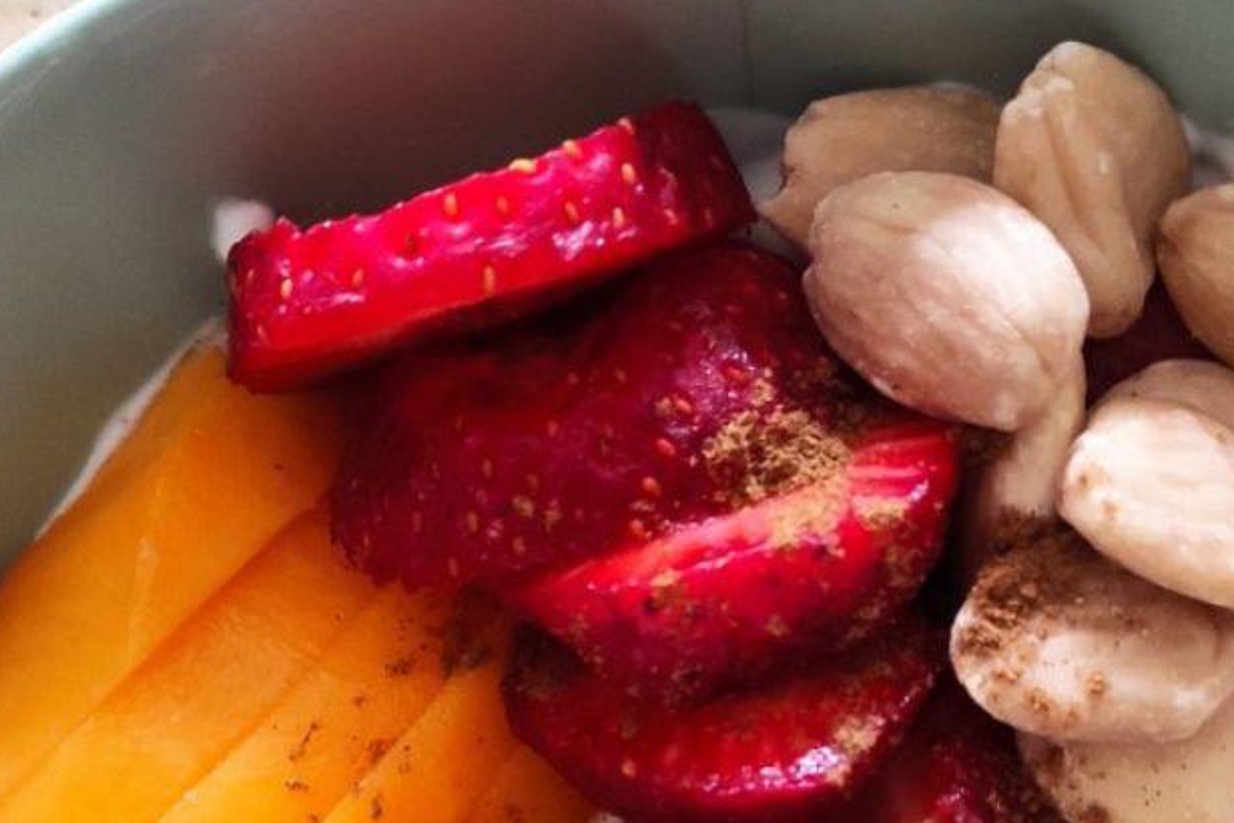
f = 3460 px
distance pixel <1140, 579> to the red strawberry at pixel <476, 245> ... 5 cm.
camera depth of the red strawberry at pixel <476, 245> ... 22 cm.
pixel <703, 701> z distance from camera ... 23 cm.
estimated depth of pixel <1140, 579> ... 23 cm.
